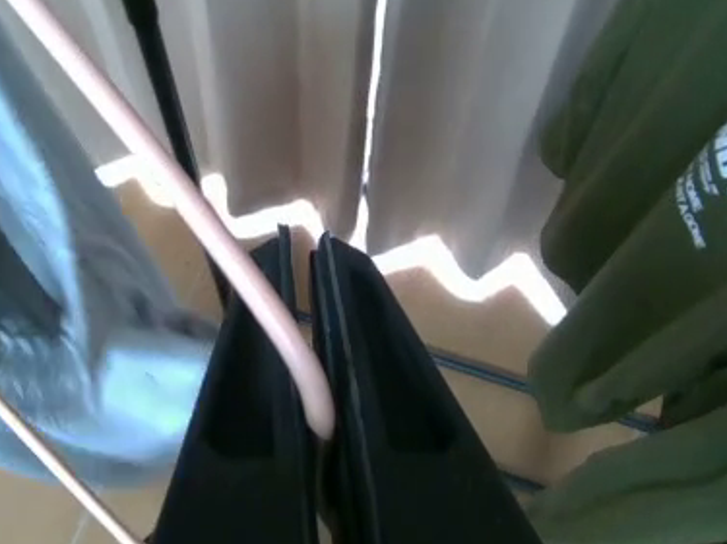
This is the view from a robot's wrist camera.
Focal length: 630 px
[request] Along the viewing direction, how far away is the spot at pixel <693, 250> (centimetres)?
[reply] Maybe 41.9 cm.
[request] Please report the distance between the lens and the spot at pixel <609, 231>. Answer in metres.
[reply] It's roughly 0.552 m from the lens.
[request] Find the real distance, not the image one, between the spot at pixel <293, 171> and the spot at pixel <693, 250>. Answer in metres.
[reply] I'd say 0.696 m.
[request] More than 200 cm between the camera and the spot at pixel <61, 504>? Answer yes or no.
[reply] No
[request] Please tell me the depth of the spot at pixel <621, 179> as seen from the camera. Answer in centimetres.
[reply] 51.4 cm or so.
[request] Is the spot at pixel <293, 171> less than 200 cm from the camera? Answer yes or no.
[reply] Yes
